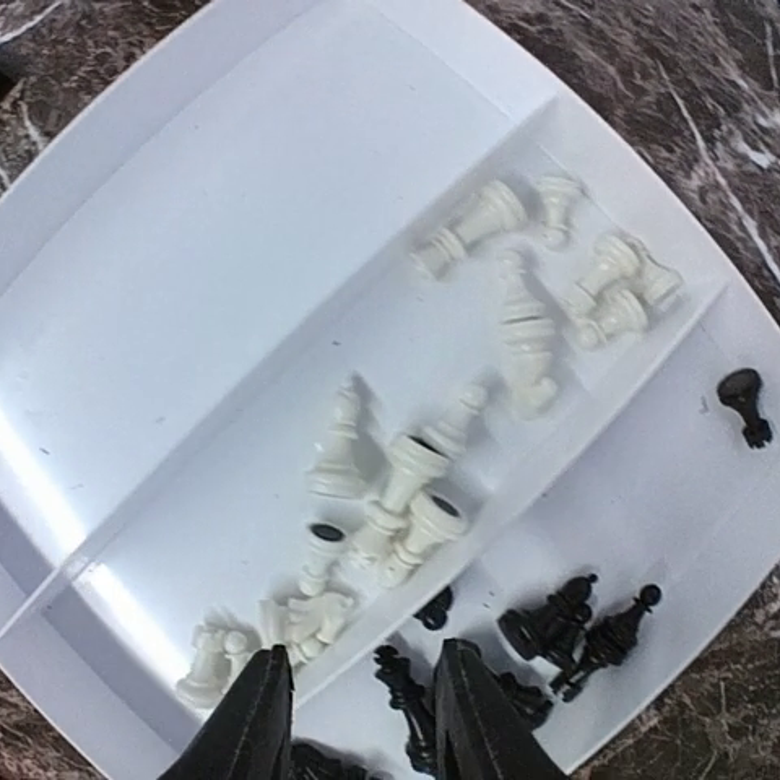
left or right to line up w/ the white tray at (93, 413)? left
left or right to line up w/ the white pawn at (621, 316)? right
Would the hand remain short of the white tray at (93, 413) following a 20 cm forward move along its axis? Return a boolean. false
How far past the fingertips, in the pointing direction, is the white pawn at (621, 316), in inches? 4.1
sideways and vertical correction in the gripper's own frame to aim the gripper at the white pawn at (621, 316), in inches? 3.4 right and 1.4 up
